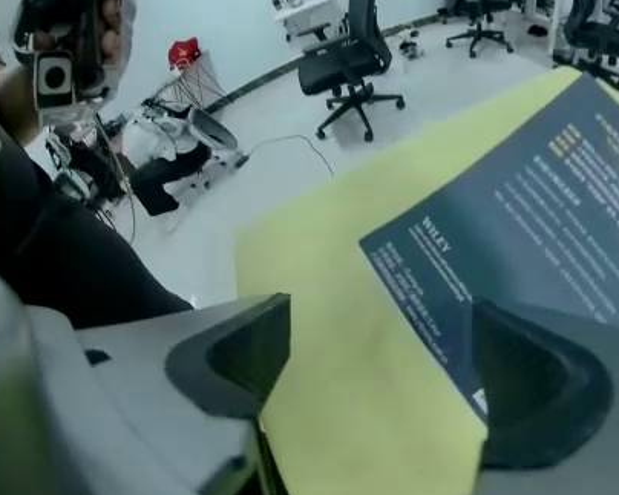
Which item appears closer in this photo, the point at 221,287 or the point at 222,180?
the point at 221,287

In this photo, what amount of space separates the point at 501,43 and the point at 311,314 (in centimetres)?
269.5

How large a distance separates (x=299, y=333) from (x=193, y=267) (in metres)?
1.64

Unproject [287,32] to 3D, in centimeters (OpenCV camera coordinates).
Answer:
(-45.5, -255.1, 215.2)

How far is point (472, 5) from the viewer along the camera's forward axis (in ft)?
2.96

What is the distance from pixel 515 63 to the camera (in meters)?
1.02

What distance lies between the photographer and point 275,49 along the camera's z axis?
2.33 metres

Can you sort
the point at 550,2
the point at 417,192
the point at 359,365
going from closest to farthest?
the point at 359,365, the point at 417,192, the point at 550,2

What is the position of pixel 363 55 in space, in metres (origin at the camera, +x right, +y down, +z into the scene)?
(0.251, -1.075, 1.004)

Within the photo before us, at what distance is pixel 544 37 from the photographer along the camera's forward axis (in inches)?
36.49

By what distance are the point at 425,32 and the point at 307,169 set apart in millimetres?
2470

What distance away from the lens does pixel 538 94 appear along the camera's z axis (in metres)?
0.18

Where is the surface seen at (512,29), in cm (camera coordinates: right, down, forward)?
(215.7, -238.4, 117.1)

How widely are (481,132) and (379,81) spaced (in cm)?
195.0

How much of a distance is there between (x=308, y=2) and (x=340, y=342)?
2.53 meters

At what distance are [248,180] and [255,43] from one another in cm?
200.8

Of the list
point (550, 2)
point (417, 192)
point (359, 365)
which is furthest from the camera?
point (550, 2)

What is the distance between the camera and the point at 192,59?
2.16m

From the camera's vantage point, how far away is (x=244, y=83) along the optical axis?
2.67m

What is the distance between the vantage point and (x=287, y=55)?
7.895ft

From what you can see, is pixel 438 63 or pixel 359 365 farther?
pixel 438 63

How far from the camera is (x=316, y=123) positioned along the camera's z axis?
171.5cm

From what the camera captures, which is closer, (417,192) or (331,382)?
(331,382)
